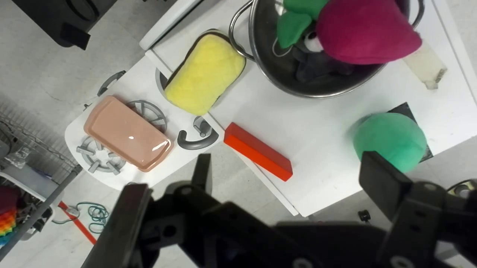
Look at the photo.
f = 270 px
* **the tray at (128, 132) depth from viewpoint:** 75 cm.
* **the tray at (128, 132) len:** 23 cm.
